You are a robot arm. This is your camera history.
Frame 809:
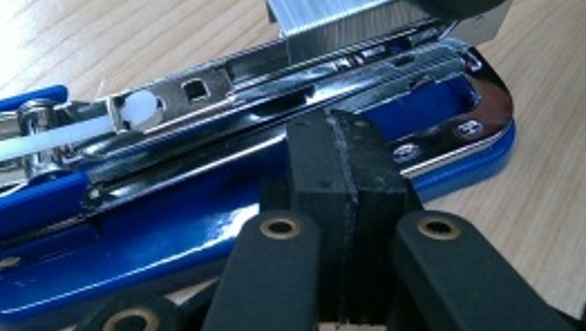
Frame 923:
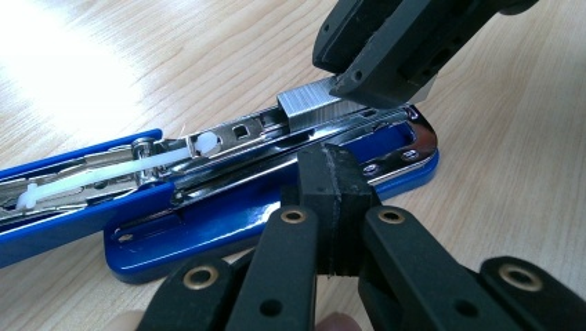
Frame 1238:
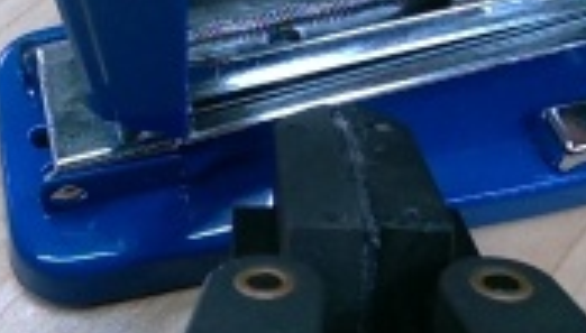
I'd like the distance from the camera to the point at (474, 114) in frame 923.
about 149 mm
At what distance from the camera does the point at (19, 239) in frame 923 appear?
about 81 mm
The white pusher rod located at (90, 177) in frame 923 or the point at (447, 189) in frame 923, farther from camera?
the point at (447, 189) in frame 923
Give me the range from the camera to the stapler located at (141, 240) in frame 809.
about 105 mm
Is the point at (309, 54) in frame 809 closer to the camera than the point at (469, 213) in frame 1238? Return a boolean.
true
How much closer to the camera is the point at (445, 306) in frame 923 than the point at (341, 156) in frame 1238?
35 mm
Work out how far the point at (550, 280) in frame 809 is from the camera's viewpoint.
about 115 mm
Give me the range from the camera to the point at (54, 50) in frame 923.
about 179 mm
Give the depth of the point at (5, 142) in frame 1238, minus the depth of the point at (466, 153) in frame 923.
-21 mm
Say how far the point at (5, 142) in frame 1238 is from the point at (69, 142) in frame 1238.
about 16 mm
